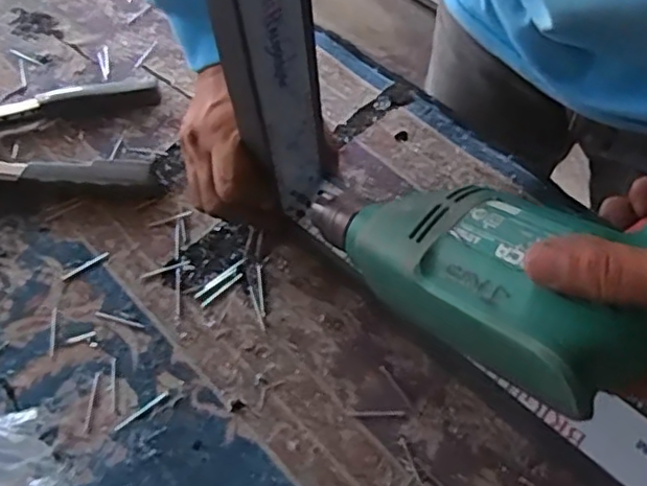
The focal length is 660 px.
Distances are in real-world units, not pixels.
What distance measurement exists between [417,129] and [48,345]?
12.27 inches

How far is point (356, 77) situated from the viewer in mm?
550

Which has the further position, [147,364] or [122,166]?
[122,166]

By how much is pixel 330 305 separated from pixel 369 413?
0.246ft

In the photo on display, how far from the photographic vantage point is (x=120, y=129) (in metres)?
0.543

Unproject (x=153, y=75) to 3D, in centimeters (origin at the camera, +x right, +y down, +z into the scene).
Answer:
(-14.8, -14.8, 57.0)

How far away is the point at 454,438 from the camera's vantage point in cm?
41.4

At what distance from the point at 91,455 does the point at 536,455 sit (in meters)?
0.266

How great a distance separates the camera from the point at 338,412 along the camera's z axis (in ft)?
1.392

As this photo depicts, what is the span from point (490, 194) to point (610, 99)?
19.0 centimetres

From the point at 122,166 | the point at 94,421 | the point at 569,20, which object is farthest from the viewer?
the point at 122,166

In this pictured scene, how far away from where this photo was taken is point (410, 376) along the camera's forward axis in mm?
431

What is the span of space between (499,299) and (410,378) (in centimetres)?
15.4

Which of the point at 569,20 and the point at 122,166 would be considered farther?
the point at 122,166

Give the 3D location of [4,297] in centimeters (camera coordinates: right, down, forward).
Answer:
(-22.2, 3.5, 47.6)

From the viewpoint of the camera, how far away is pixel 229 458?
0.416 m

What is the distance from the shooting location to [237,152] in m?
0.412

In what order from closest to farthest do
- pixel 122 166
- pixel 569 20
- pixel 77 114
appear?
pixel 569 20
pixel 122 166
pixel 77 114

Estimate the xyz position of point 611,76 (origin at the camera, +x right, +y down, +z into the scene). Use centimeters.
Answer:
(19.9, -11.6, 44.3)

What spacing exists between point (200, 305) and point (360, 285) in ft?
0.363

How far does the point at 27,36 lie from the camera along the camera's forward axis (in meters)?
0.606

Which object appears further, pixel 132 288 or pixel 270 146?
pixel 132 288

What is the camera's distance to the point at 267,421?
1.395 ft
